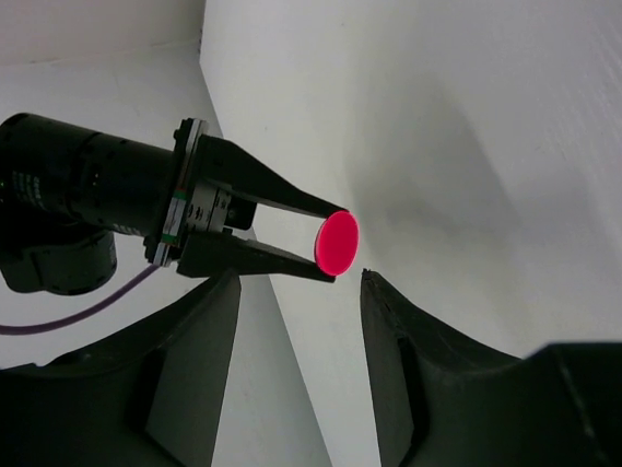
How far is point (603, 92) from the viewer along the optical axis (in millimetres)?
179

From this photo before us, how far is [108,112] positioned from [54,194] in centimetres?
63.9

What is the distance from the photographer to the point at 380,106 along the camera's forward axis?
0.327 metres

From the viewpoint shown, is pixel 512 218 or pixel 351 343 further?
pixel 351 343

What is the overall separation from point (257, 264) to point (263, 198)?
34 mm

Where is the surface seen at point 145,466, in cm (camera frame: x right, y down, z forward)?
(-2.8, 4.0, 7.3)

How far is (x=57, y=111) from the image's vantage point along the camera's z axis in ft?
2.570

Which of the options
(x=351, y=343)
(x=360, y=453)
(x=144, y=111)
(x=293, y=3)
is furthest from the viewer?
(x=144, y=111)

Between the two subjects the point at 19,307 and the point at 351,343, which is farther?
the point at 19,307

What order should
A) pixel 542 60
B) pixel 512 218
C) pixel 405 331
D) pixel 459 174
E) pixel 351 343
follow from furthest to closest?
pixel 351 343
pixel 459 174
pixel 512 218
pixel 542 60
pixel 405 331

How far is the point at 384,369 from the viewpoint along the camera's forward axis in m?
0.097

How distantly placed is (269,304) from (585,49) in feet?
2.236

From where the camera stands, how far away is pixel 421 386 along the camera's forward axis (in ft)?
0.207

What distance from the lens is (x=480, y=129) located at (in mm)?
246

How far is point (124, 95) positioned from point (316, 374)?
636 mm

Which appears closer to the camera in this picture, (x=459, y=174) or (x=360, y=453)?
(x=459, y=174)

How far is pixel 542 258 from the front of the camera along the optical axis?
0.229 meters

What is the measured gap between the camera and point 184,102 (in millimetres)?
862

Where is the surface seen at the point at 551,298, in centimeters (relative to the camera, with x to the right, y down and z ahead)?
(13.1, 3.5, 23.0)

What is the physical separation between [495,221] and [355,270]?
200mm

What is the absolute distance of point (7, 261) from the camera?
27.1cm

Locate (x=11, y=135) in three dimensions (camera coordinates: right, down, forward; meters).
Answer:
(-0.171, -0.056, 0.243)

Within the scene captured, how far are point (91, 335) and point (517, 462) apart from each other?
775 millimetres
